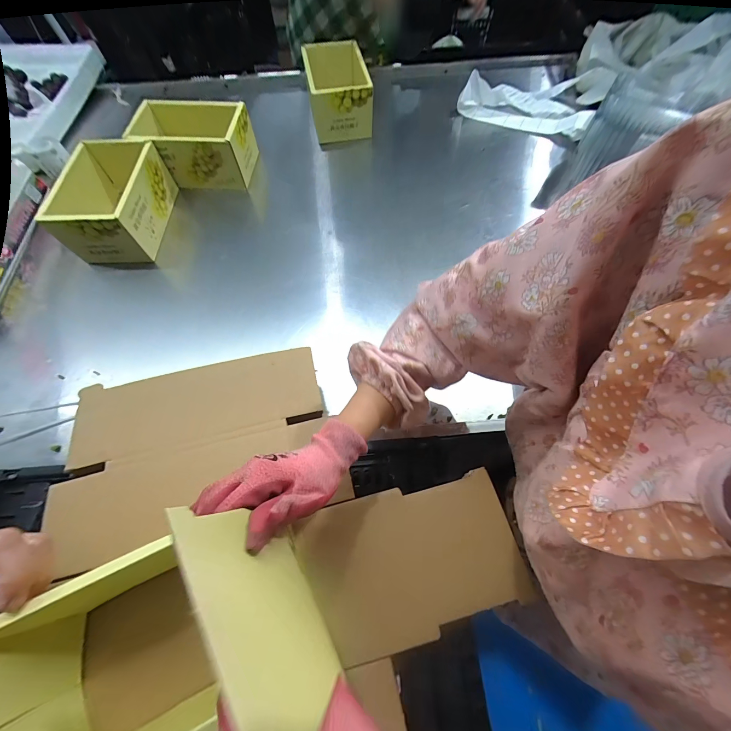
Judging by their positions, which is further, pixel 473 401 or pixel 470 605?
pixel 473 401

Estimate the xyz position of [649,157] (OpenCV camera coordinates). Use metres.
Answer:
(0.142, -0.104, 0.154)

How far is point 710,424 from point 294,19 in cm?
146.5

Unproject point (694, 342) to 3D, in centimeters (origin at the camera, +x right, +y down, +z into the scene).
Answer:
(14.9, -1.1, 13.9)

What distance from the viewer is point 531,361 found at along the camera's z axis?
23.3 cm

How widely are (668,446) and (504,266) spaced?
0.484 ft

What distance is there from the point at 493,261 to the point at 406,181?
1.888ft

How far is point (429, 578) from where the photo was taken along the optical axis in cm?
32.2

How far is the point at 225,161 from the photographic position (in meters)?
0.672

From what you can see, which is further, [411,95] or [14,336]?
[411,95]

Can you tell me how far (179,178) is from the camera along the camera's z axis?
70.8 cm

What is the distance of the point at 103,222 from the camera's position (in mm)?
545

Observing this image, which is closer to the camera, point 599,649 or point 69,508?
point 599,649

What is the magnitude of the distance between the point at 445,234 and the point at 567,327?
20.81 inches

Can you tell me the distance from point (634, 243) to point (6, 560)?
462 mm

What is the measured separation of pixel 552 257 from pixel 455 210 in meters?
0.556

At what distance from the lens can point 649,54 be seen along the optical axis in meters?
0.860

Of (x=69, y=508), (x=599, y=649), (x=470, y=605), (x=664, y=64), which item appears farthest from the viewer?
(x=664, y=64)

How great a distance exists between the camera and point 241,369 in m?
0.425

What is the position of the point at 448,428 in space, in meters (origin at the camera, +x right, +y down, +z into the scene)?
(0.123, 0.093, 0.457)

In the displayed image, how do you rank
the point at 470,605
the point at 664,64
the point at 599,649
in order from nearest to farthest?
1. the point at 599,649
2. the point at 470,605
3. the point at 664,64

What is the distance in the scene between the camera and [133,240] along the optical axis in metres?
0.580

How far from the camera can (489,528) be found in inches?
13.33
